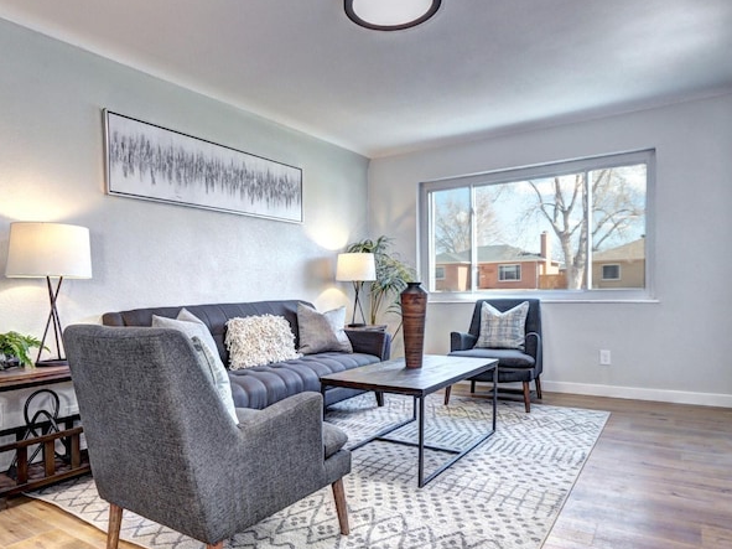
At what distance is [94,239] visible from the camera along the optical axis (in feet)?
9.62

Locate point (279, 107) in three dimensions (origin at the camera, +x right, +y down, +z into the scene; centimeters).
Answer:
(-71, -136, 399)

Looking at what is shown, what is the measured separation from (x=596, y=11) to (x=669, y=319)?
257 centimetres

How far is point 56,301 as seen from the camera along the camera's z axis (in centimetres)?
271

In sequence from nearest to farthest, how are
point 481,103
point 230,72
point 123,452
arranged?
point 123,452, point 230,72, point 481,103

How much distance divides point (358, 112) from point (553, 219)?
6.85ft

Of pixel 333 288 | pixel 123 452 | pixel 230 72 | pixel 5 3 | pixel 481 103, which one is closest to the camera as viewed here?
pixel 123 452

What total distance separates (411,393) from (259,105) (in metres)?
2.75

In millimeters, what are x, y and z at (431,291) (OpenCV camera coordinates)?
(714, 190, 5333)

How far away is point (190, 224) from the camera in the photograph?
3.54 meters

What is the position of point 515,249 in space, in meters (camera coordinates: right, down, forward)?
(1.48, -0.24, 4.85)

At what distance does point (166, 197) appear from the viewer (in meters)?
3.36

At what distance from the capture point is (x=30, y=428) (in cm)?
246

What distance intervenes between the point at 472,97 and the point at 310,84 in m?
1.27

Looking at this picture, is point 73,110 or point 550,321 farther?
point 550,321

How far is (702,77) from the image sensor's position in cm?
354

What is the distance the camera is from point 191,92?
3.57 m

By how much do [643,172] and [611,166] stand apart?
26 cm

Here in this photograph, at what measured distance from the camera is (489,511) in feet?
6.84

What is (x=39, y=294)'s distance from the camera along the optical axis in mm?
2663

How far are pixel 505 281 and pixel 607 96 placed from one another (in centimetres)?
187

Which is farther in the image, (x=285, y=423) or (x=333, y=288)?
(x=333, y=288)

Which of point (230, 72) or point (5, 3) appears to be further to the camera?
point (230, 72)
